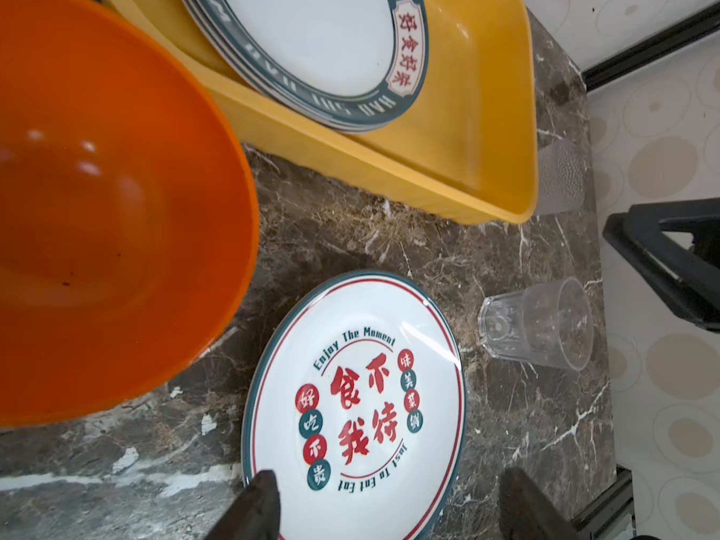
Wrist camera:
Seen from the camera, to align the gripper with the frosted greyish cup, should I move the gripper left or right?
Right.

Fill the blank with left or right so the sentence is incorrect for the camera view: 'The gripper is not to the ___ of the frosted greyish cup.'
Left.

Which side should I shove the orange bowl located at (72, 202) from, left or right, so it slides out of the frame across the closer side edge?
Right.

